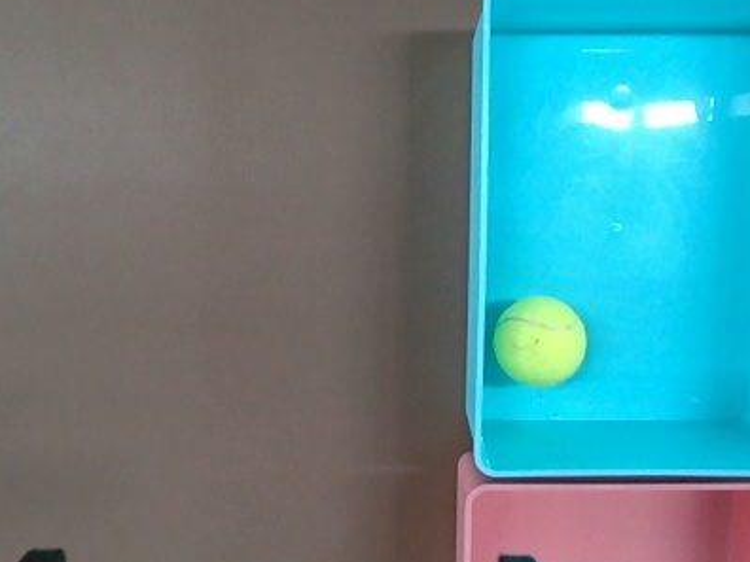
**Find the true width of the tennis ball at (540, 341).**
Approximately 6.3 cm.

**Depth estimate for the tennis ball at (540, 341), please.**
Approximately 51.2 cm.

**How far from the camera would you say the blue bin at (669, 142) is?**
Approximately 55.1 cm.

